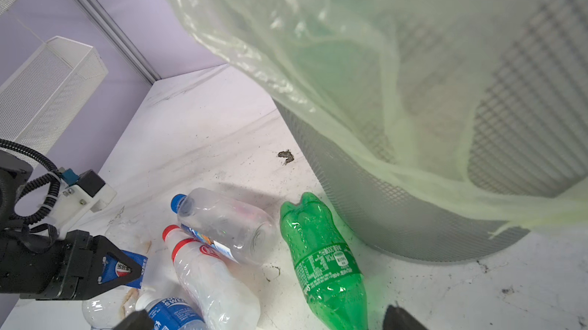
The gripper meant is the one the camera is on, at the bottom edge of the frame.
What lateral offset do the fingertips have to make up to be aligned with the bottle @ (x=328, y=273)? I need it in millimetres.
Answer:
58 millimetres right
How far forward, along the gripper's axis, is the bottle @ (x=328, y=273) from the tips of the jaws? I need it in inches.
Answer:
4.2 inches
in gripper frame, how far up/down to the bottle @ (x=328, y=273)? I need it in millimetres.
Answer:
83 millimetres down
